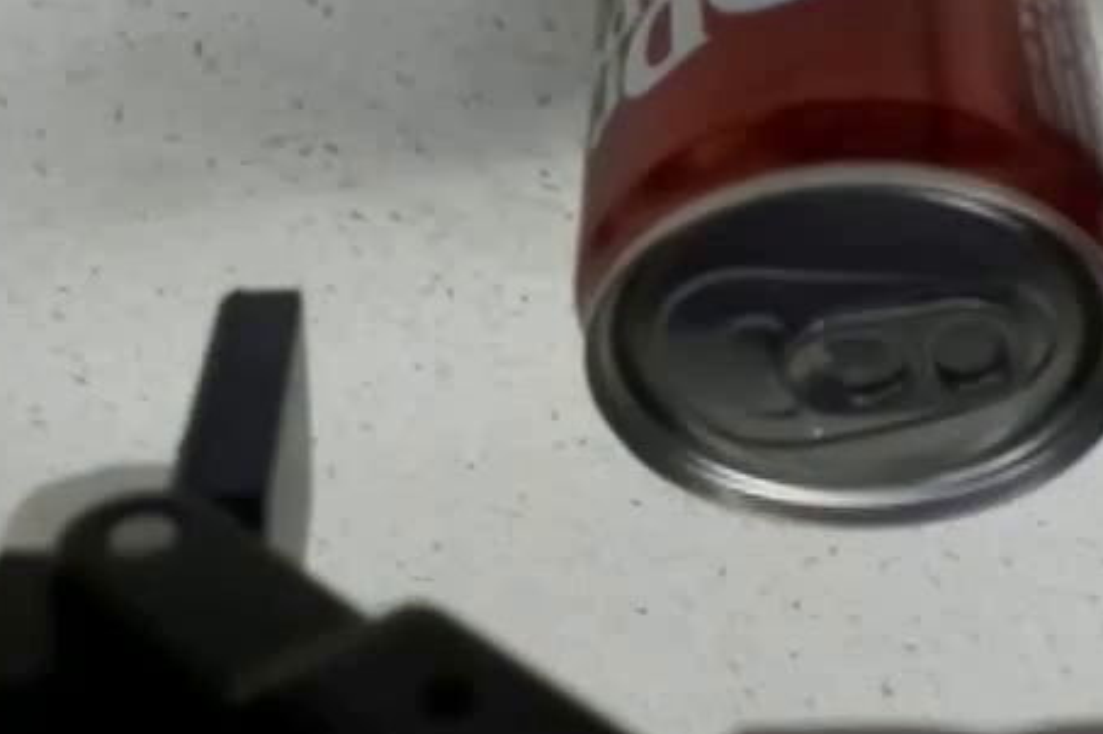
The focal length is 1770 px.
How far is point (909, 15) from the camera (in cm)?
17.2
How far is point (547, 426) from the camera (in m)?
0.355
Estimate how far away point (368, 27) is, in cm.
29.0
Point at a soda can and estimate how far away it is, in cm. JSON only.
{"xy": [858, 20], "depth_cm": 17.2}
